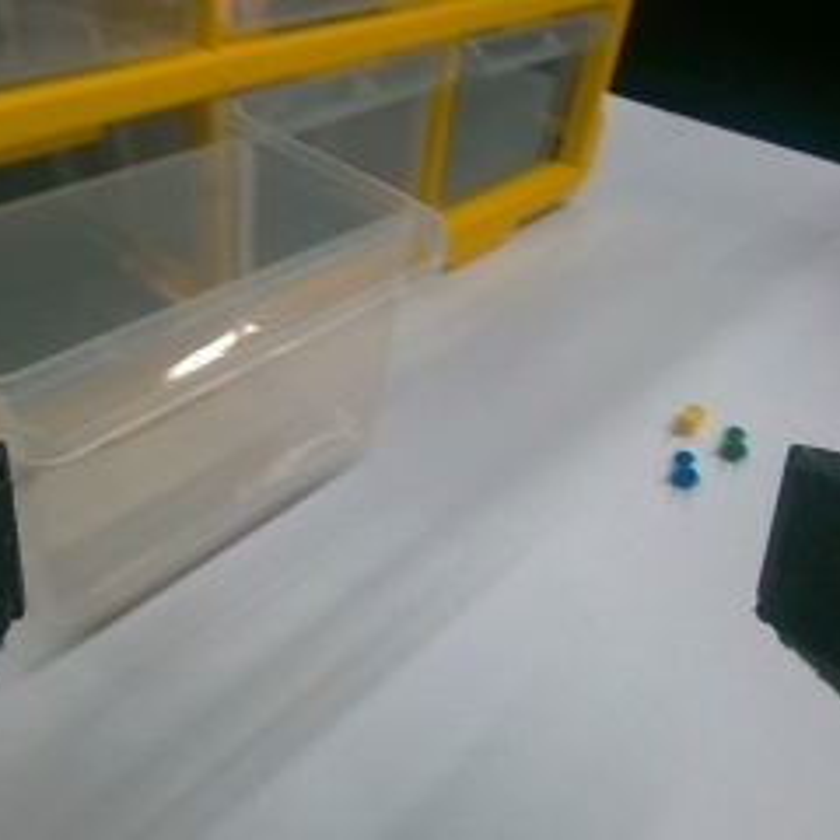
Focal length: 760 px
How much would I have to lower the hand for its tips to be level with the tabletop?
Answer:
To bring its tips level with the tabletop, the hand must descend 10.2 centimetres.
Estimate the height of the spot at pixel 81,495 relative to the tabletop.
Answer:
Measured up from the tabletop, the spot at pixel 81,495 is at 5.9 centimetres.
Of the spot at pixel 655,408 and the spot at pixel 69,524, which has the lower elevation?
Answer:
Of the spot at pixel 655,408 and the spot at pixel 69,524, the spot at pixel 655,408 is lower.
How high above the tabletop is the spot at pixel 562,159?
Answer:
Measured up from the tabletop, the spot at pixel 562,159 is at 2.8 centimetres.
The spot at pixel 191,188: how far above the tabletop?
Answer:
Relative to the tabletop, the height of the spot at pixel 191,188 is 8.8 centimetres.
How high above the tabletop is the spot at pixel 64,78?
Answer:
Measured up from the tabletop, the spot at pixel 64,78 is at 11.7 centimetres.
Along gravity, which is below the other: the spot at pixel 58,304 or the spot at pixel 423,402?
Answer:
Of the spot at pixel 58,304 and the spot at pixel 423,402, the spot at pixel 423,402 is lower.
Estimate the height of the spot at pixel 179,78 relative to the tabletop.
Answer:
Measured up from the tabletop, the spot at pixel 179,78 is at 11.3 centimetres.
